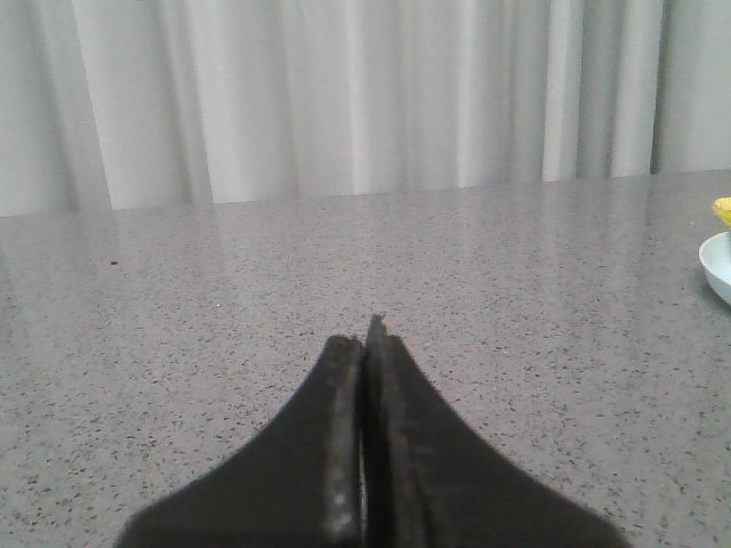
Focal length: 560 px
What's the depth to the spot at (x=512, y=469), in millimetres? Its depth is about 71 mm.
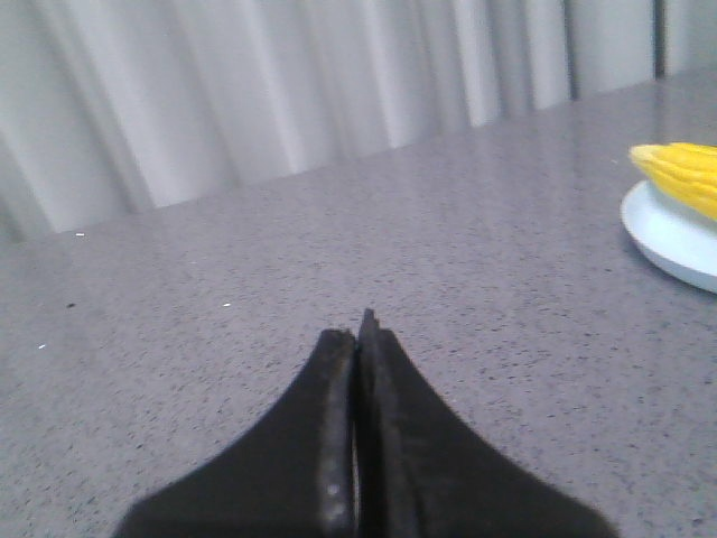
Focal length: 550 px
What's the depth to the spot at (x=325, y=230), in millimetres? Its depth is about 529 mm.
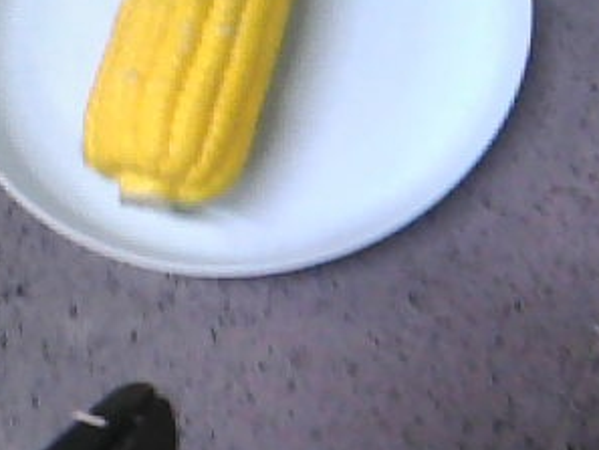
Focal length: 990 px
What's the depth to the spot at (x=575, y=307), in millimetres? Its depth is about 303 mm.
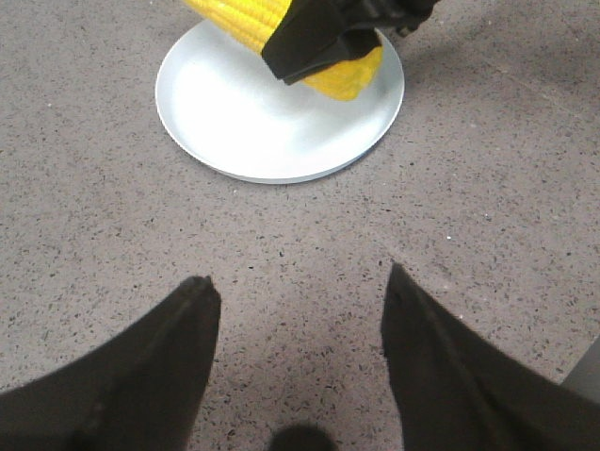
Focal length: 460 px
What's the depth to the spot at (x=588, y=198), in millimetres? Its depth is about 303 mm.
